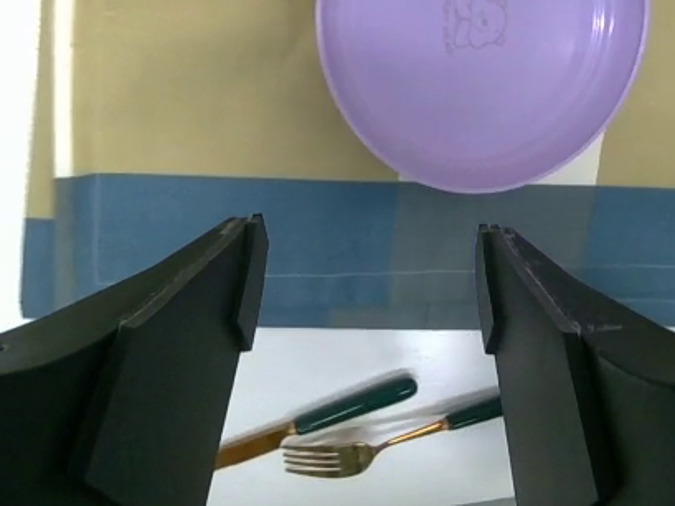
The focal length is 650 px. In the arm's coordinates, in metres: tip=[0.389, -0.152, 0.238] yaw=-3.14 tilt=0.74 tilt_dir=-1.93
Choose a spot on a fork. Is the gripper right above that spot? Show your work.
Fork: at (302, 459)
Spot straight below the gripper: (260, 118)
Offset right in the image: about 0.020 m
Offset up in the image: about -0.220 m
Image right, in the arm's axes = (cos(yaw), sin(yaw)) = (cos(-3.14), sin(-3.14)) = (-1.000, -0.002)
Image up, in the arm's axes = (-sin(yaw), cos(yaw)) = (0.002, -1.000)
Move = offset right * image right + offset up * image up = 0.020 * (-1.000, -0.002) + (-0.220) * (0.002, -1.000) = (-0.020, 0.220) m
New position = tip + move = (0.389, -0.152) + (-0.020, 0.220) = (0.369, 0.068) m
Distance to move = sqrt((-0.020)^2 + 0.220^2) = 0.221 m
Lined up (within 0.02 m)? 0.221 >= 0.02, so no
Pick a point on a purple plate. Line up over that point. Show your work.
Purple plate: at (482, 0)
Spot straight below the gripper: (260, 118)
Offset right in the image: about 0.128 m
Offset up in the image: about 0.065 m
Image right, in the arm's axes = (cos(yaw), sin(yaw)) = (cos(-3.14), sin(-3.14)) = (-1.000, -0.002)
Image up, in the arm's axes = (-sin(yaw), cos(yaw)) = (0.002, -1.000)
Move = offset right * image right + offset up * image up = 0.128 * (-1.000, -0.002) + 0.065 * (0.002, -1.000) = (-0.128, -0.065) m
New position = tip + move = (0.389, -0.152) + (-0.128, -0.065) = (0.261, -0.217) m
Distance to move = sqrt((-0.128)^2 + (-0.065)^2) = 0.144 m
Lined up already (within 0.02 m)? 0.144 >= 0.02, so no
